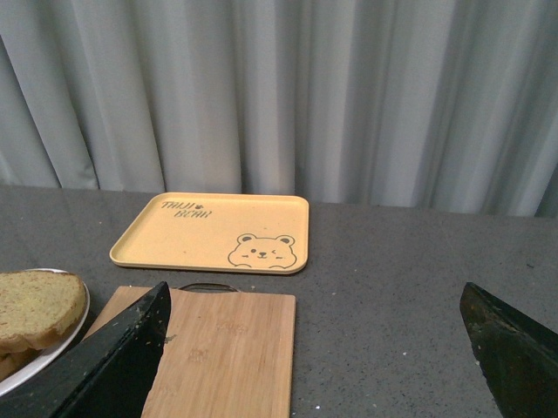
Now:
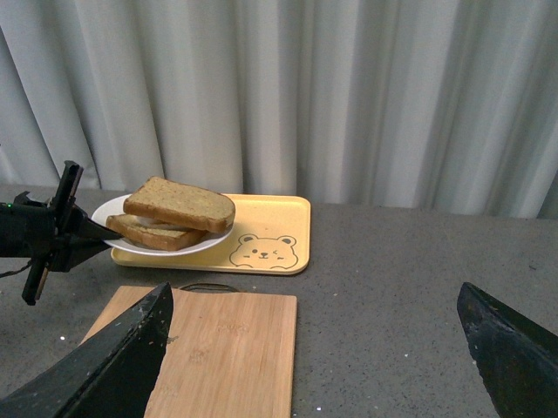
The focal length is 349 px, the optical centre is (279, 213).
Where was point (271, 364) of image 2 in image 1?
[270, 363]
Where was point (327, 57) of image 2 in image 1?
[324, 57]
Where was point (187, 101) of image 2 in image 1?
[185, 101]
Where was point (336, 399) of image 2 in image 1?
[335, 397]
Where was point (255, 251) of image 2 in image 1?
[253, 250]
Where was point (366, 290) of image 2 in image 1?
[365, 289]
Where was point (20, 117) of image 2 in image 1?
[18, 119]
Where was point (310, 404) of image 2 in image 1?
[309, 403]
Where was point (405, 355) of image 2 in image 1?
[404, 354]
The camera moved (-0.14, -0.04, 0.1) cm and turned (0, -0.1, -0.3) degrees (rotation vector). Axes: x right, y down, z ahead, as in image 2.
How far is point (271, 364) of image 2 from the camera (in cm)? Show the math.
Same point in image 1: (270, 363)
Lens distortion: small
Without the rotation = (270, 363) rotated by (0, 0.1, 0.3) degrees = (270, 363)
Parallax in x = 270 - 271 = -1 px, too small to triangulate
Depth ≈ 36.2 cm
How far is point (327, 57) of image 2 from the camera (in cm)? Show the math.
Same point in image 1: (324, 57)
Lens distortion: small
Without the rotation = (324, 57) rotated by (0, 0.1, 0.3) degrees = (325, 57)
Parallax in x = 325 - 327 = -2 px, too small to triangulate
Depth ≈ 59.5 cm
